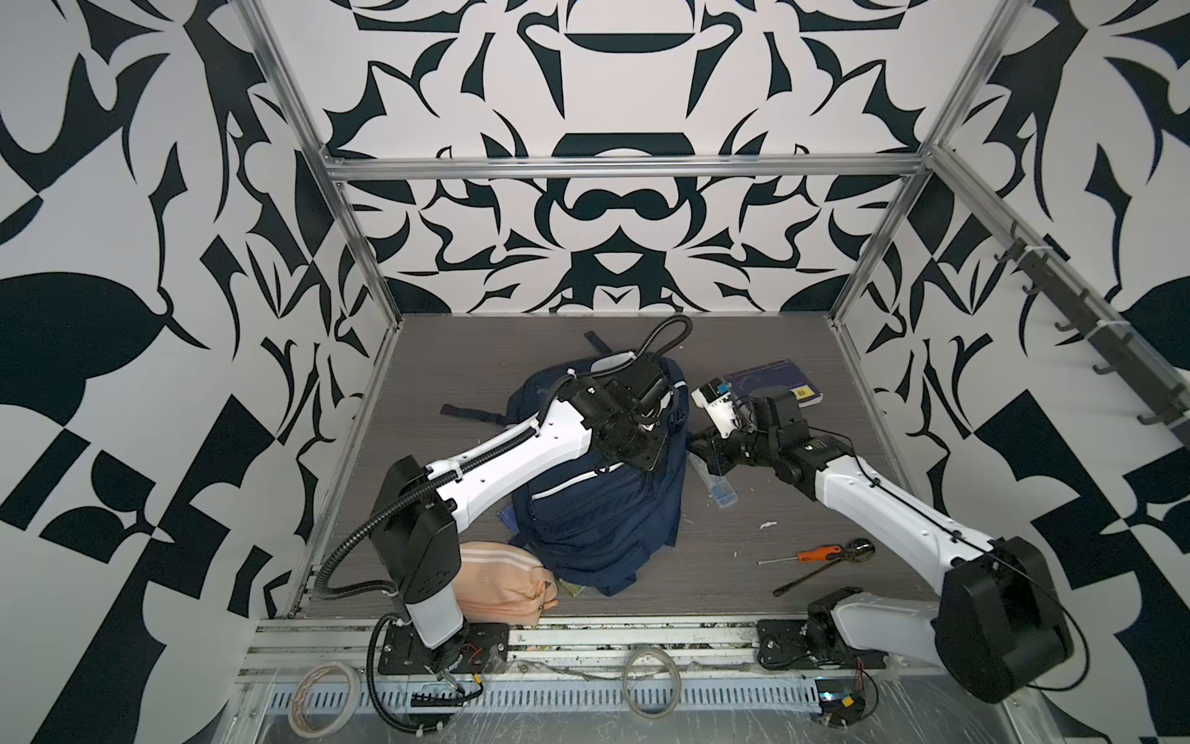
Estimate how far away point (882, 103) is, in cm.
88.5
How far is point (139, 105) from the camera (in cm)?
58.1
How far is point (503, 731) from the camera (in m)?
0.686
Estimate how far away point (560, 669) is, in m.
0.738
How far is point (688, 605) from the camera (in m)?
0.802
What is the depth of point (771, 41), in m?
0.804
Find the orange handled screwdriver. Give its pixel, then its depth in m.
(809, 556), 0.839 m
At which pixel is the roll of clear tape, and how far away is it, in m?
(297, 721), 0.677 m
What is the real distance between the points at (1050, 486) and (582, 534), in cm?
69.7
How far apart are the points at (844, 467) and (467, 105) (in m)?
0.875
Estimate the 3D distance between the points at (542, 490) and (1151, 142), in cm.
96.2
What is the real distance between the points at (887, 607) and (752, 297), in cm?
83.5
